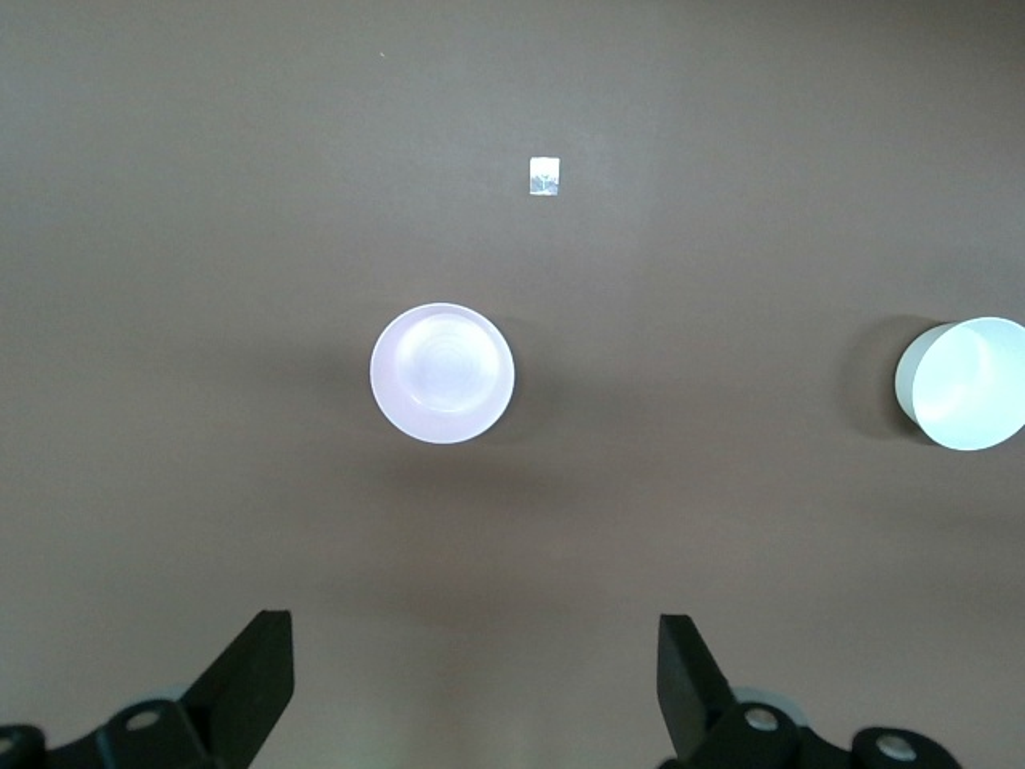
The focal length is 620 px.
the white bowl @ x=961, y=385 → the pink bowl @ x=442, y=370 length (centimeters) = 48.5
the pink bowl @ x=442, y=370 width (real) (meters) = 0.125
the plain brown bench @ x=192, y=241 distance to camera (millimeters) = 523
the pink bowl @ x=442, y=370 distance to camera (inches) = 21.7
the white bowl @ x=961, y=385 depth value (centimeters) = 57.9
